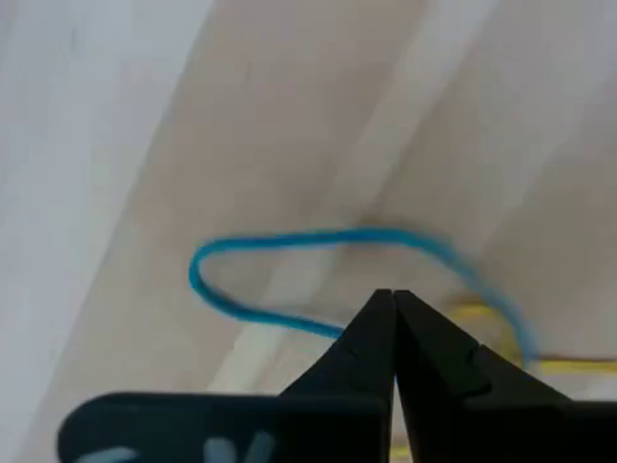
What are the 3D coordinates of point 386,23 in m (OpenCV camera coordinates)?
(0.018, -0.048, 0.095)

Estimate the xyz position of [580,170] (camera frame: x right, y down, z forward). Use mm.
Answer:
(65, -15, 94)

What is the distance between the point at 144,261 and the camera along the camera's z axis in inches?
4.80

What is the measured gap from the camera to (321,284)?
0.11 m

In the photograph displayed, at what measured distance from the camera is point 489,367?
6.3cm

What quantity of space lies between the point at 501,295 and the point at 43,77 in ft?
0.43

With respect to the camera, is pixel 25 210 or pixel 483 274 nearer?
pixel 483 274

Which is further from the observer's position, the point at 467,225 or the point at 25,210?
the point at 25,210

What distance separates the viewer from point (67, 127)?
0.379 feet

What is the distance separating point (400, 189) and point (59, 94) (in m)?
0.09

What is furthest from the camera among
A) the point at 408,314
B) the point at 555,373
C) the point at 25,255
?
the point at 25,255

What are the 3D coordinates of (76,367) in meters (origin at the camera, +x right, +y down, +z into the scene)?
(-0.073, 0.043, 0.136)

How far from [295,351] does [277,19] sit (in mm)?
87

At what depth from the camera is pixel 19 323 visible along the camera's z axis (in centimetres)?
13.5

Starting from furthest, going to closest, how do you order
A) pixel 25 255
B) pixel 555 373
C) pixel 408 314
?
pixel 25 255 → pixel 555 373 → pixel 408 314

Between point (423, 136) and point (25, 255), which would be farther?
point (25, 255)

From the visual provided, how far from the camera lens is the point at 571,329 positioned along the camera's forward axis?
104 millimetres

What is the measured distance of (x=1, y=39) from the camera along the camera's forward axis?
0.370 feet

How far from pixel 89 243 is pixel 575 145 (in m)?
0.13

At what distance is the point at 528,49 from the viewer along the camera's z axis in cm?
9.0

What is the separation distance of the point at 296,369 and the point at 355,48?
88mm

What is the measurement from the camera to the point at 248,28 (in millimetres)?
101
